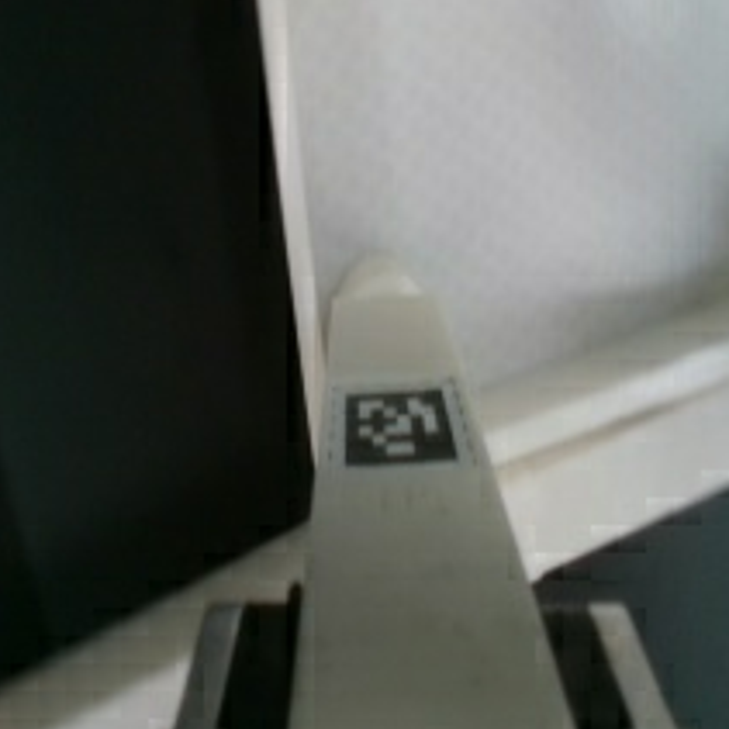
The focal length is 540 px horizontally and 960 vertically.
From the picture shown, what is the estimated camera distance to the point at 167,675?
17.2cm

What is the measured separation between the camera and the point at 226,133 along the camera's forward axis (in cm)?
18.0

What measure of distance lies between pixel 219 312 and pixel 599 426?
0.13m

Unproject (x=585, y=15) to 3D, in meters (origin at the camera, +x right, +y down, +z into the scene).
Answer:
(0.076, -0.067, 0.186)

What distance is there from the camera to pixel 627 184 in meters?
0.20

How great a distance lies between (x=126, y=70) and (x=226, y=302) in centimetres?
5.1

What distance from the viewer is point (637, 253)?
0.20m

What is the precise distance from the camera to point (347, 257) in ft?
0.62

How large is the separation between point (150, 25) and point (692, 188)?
0.627ft

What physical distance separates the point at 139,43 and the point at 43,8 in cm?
2.9

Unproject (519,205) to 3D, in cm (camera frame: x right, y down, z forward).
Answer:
(5.5, -3.2, 19.3)

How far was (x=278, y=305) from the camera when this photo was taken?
0.622ft

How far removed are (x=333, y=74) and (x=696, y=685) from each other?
0.678 ft

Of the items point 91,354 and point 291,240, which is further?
point 91,354

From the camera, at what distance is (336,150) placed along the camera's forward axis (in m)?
0.18

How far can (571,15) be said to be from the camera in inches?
7.30

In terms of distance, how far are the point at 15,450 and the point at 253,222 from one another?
0.300 ft

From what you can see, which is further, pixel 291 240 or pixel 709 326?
pixel 709 326

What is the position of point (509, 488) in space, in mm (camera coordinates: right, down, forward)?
(48, 23, 179)

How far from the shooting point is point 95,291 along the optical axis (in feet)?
0.60

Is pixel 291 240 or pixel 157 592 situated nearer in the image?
pixel 291 240
